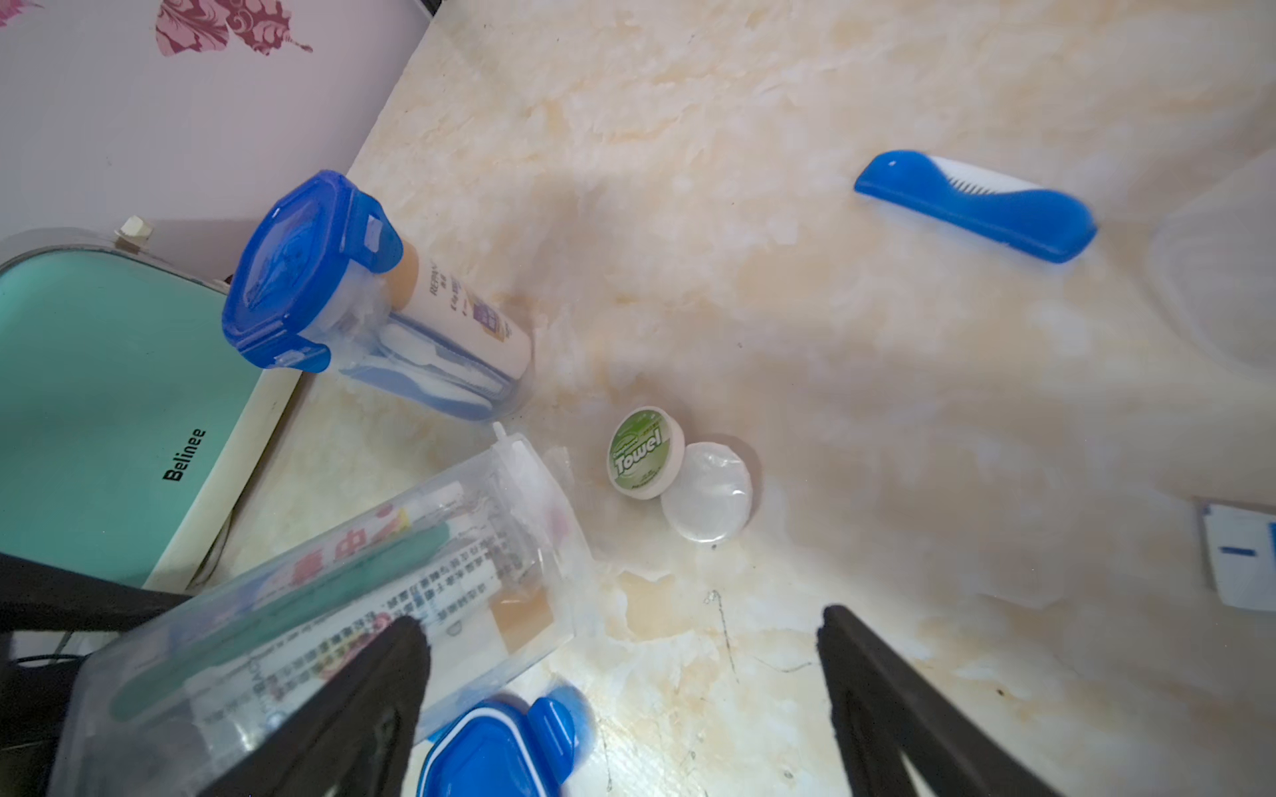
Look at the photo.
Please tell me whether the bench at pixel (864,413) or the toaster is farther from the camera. The toaster
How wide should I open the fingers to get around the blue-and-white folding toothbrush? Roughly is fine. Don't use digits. Three centimetres
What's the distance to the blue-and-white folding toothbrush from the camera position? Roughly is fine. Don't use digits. Twenty-one centimetres
